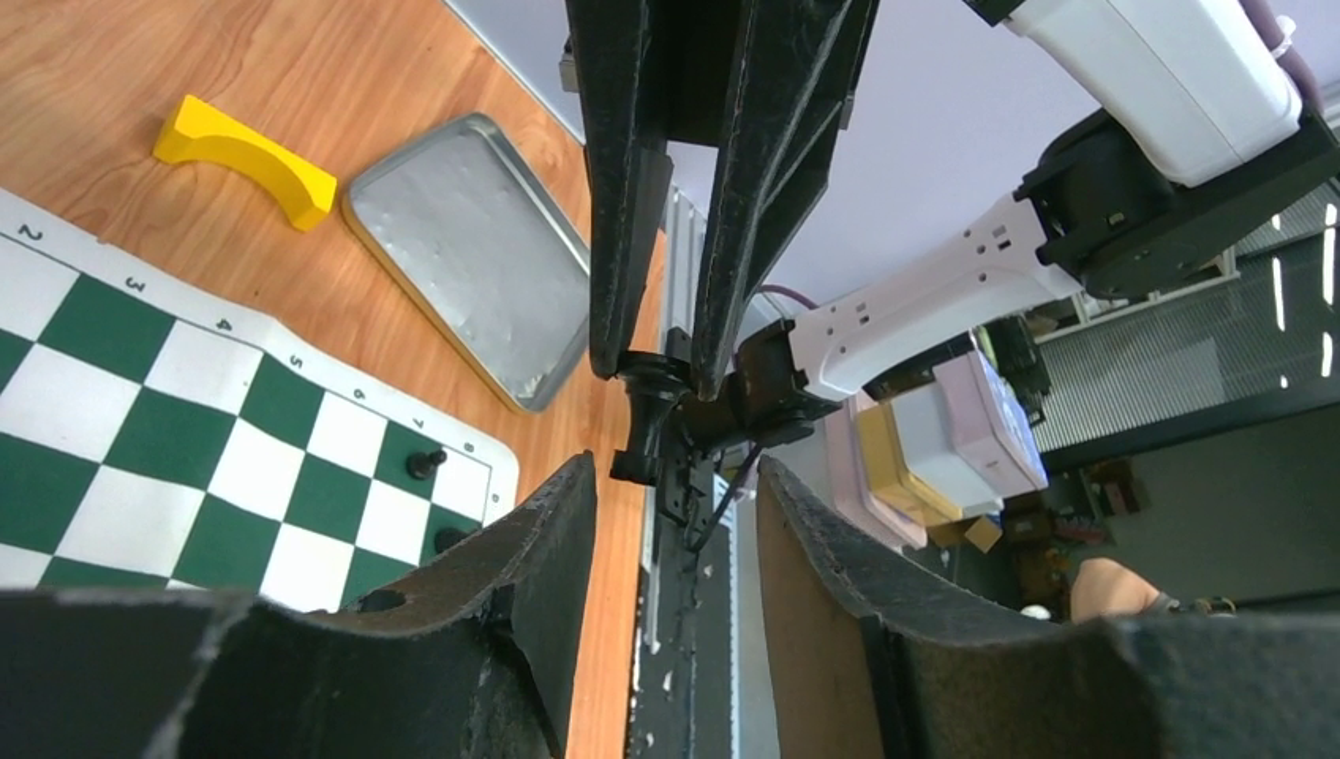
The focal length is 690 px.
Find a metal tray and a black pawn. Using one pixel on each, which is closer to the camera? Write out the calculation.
Metal tray: at (462, 225), depth ~ 47.8 cm
Black pawn: at (421, 465), depth ~ 38.1 cm
Compare the depths: 38.1 < 47.8
Closer: black pawn
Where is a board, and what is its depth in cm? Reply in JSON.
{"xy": [207, 449], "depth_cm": 29.7}
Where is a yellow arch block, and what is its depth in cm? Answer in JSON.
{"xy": [207, 135], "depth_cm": 32.3}
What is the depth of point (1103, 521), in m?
4.222
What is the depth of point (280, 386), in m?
0.333
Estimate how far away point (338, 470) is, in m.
0.345
